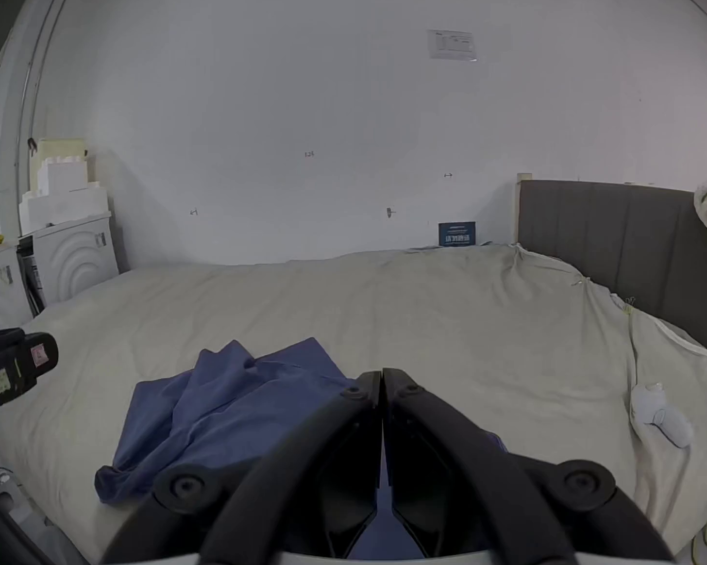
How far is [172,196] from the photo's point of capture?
4.033 ft

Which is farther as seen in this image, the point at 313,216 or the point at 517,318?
the point at 313,216

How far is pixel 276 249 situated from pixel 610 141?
74.53 inches

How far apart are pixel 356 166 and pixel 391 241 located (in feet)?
1.206

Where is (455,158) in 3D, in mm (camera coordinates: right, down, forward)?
(444, -541, 1071)

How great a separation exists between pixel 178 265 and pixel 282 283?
76.2 centimetres

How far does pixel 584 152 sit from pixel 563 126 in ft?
0.611

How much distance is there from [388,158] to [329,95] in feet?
1.291

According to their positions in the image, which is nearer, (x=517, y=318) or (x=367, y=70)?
(x=517, y=318)

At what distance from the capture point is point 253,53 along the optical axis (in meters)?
0.956

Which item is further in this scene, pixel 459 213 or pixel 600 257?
pixel 459 213

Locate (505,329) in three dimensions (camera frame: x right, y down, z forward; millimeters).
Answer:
(308, 103, 504)

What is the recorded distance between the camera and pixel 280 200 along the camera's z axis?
119.9 cm

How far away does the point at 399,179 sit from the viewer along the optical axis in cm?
112.7

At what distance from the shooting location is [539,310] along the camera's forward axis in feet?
1.753

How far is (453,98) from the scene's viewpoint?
97.5 centimetres

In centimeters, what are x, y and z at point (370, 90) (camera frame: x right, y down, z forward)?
(5.2, -82.6, 99.8)

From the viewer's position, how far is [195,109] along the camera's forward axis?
3.499 feet

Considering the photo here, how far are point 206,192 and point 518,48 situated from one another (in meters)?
1.709

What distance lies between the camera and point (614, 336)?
1.194 feet

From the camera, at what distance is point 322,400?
397mm
